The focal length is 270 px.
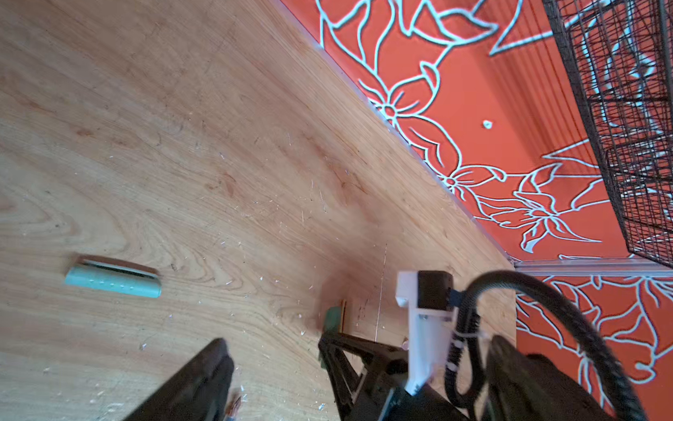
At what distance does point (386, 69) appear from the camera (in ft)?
1.416

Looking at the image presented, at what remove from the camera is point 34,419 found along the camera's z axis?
19.5cm

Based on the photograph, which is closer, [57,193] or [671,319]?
[57,193]

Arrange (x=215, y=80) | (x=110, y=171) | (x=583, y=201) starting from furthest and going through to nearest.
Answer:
(x=583, y=201)
(x=215, y=80)
(x=110, y=171)

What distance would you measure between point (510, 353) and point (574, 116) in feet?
1.580

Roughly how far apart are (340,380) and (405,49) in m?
0.412

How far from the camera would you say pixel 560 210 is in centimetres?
58.6

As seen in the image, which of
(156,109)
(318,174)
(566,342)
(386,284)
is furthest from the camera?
(566,342)

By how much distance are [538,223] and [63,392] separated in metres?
0.824

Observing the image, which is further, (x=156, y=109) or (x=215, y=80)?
(x=215, y=80)

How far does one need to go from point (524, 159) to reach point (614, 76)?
189 millimetres

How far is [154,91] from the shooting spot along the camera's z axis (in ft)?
0.855

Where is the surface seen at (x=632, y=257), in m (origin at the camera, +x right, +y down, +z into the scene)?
(0.756, 0.112, 0.649)

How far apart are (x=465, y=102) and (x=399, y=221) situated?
21.9 centimetres

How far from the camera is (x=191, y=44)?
28.7 cm

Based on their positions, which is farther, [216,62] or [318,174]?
[318,174]

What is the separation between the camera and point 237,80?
315mm

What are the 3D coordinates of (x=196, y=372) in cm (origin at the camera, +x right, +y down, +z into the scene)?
(-4.1, 4.4, 8.5)

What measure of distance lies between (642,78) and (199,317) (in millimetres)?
576

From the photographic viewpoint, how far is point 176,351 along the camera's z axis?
0.807 feet

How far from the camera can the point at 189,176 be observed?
0.270m

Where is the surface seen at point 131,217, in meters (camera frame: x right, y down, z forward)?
(-0.170, 0.004, 0.239)

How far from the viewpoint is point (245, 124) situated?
0.313 metres
